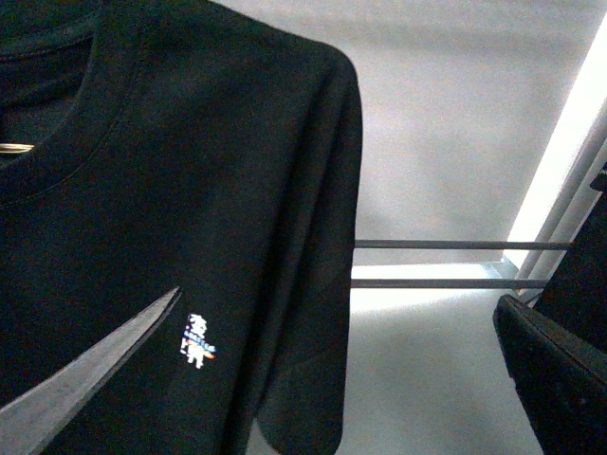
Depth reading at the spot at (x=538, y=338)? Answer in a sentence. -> The camera is separated from the spot at (x=538, y=338) by 82 millimeters.
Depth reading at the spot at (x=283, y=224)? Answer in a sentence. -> The camera is separated from the spot at (x=283, y=224) by 233 millimeters.
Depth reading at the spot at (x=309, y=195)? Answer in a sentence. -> The camera is separated from the spot at (x=309, y=195) by 226 millimeters.
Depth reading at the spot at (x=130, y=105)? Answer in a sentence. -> The camera is separated from the spot at (x=130, y=105) by 180 millimeters.
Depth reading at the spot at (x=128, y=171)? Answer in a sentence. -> The camera is separated from the spot at (x=128, y=171) by 191 millimeters.
